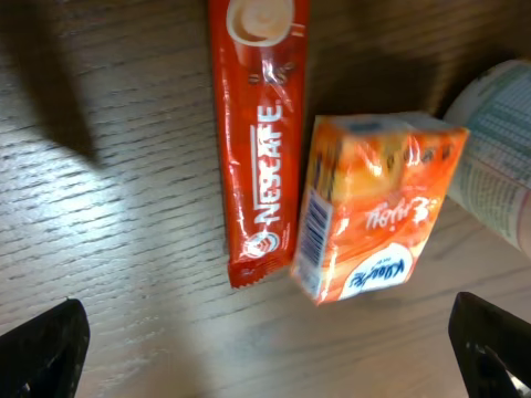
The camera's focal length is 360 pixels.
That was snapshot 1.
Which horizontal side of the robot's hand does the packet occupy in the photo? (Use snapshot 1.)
right
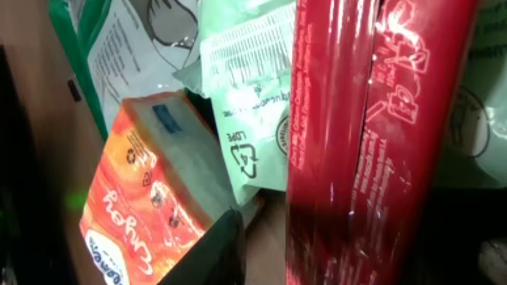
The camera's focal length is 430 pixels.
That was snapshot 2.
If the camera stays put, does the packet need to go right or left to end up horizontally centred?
right
